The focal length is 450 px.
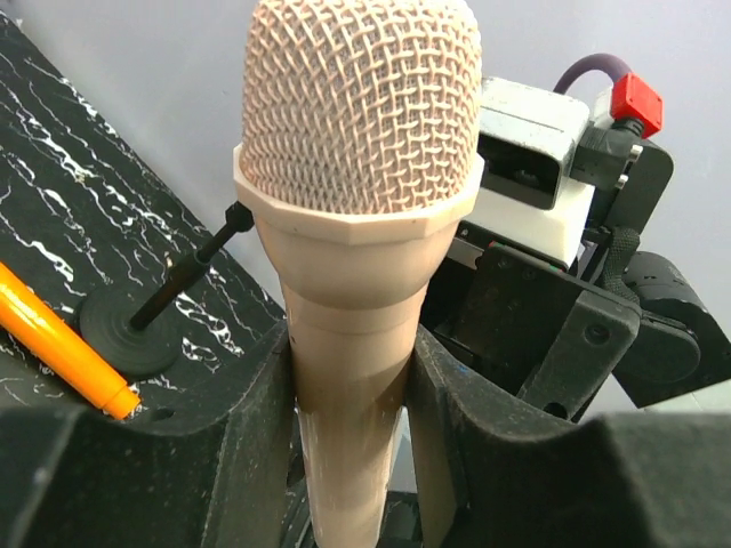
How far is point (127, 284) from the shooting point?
0.486m

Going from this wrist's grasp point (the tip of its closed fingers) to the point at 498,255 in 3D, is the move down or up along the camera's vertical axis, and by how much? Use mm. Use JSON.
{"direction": "up", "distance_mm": 27}

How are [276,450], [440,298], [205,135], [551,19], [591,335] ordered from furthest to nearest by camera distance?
[205,135] > [551,19] > [440,298] > [591,335] > [276,450]

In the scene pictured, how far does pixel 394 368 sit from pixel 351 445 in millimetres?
31

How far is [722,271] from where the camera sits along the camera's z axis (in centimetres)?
47.4

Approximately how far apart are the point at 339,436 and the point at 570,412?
8.8 centimetres

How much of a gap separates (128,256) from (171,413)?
49.9 centimetres

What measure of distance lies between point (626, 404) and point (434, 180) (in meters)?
0.658

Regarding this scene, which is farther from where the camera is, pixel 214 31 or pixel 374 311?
pixel 214 31

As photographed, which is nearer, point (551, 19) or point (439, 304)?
point (439, 304)

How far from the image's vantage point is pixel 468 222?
0.596ft

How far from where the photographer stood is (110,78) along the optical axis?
0.607m

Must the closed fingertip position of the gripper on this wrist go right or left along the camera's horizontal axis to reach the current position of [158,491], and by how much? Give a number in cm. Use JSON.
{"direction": "left", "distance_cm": 1.9}

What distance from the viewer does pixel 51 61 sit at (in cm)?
60.1

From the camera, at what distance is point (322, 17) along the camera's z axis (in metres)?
0.065

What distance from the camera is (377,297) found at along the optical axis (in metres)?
0.089

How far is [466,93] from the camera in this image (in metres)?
0.075

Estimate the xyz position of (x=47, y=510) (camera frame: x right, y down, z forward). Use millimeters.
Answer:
(-21, 16, 31)

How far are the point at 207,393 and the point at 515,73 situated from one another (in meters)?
0.480

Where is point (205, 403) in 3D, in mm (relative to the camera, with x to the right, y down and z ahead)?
(-27, 22, 79)

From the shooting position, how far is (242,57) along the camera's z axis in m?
0.547

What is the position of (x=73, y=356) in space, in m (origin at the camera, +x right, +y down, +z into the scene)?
(-0.245, 0.068, 0.383)

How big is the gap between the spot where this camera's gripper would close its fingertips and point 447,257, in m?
0.067

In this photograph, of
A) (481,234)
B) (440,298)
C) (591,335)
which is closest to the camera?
(591,335)

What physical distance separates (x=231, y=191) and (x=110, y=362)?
0.963 feet

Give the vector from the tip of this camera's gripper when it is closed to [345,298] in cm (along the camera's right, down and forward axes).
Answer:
(0.0, -1.4, -6.0)

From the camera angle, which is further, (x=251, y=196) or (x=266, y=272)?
(x=266, y=272)
